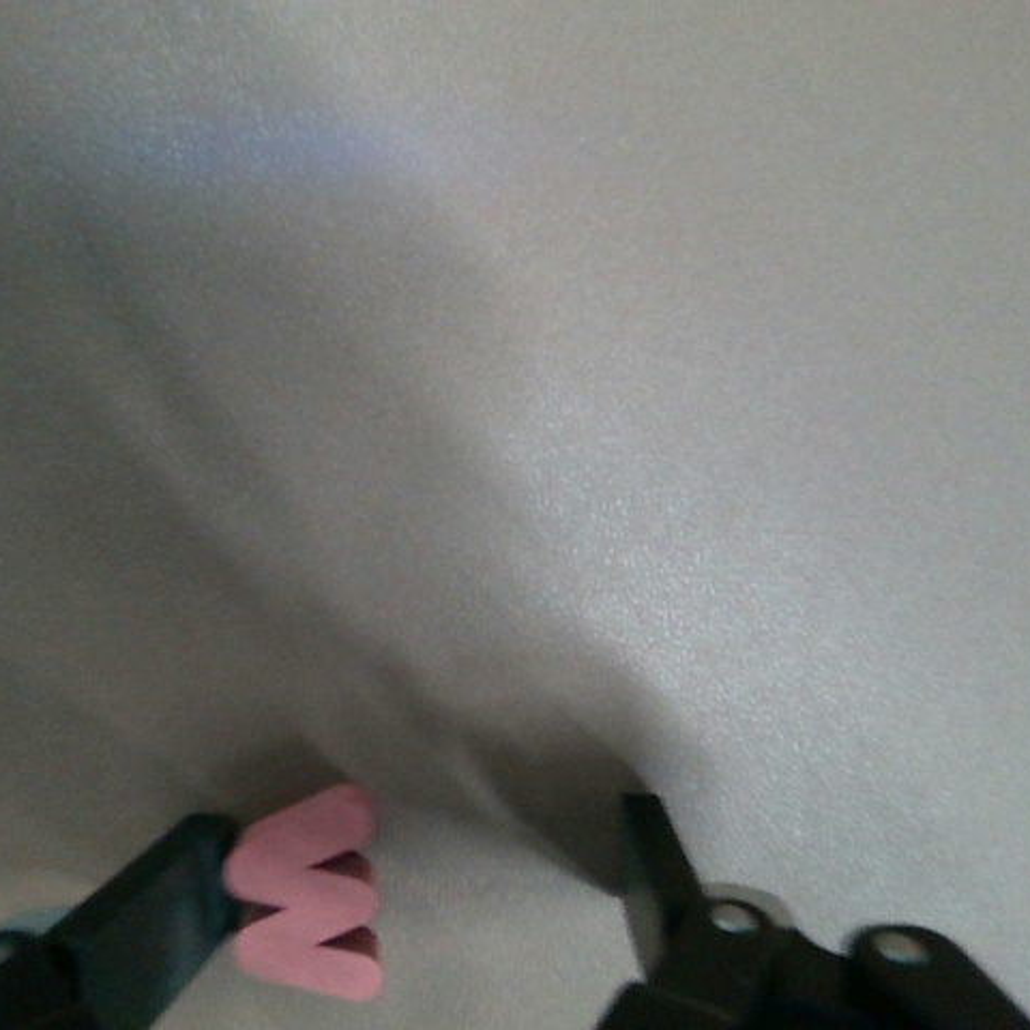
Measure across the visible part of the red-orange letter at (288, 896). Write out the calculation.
Physical size ≈ 2.4 cm
Edge pixels: (238, 900), (377, 890)
Size in pixels = sqrt((377 - 238)^2 + (900 - 890)^2) = 139 px
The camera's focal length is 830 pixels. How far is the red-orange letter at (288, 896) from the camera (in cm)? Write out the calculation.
Depth = focal length * physical size / size in pixels = 830 * 2.4 / 139 = 14.3 cm
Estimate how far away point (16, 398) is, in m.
0.133
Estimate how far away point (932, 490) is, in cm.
14.7
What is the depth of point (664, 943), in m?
0.114
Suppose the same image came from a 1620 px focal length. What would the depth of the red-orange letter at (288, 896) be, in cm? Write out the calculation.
Depth = focal length * physical size / size in pixels = 1620 * 2.4 / 139 = 28.0 cm
